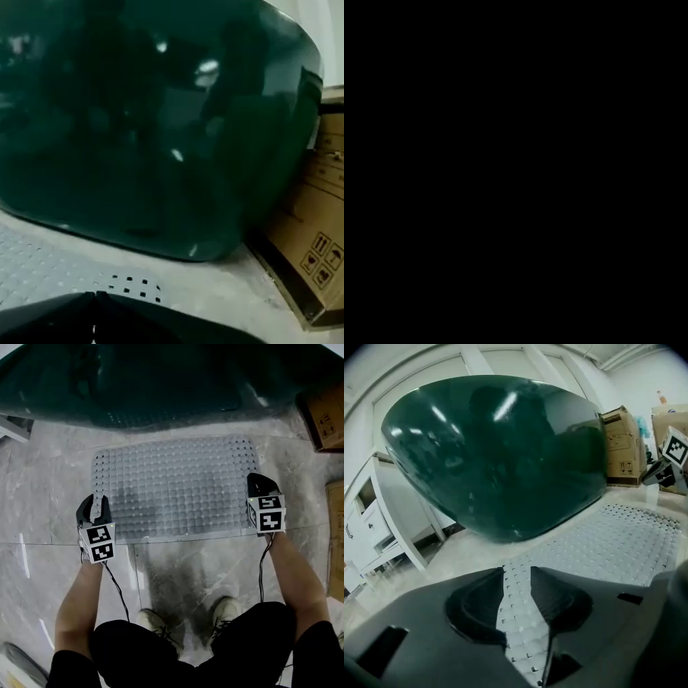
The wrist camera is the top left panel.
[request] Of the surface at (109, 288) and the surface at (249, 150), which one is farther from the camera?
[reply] The surface at (249, 150)
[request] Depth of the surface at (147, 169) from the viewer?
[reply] Approx. 0.298 m
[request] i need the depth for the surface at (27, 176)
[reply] Approx. 0.266 m
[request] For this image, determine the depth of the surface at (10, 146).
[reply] Approx. 0.240 m
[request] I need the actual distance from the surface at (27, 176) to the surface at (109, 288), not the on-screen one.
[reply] Approx. 0.291 m
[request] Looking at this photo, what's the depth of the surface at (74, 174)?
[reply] Approx. 0.280 m
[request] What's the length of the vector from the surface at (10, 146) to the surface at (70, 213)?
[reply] Approx. 0.199 m
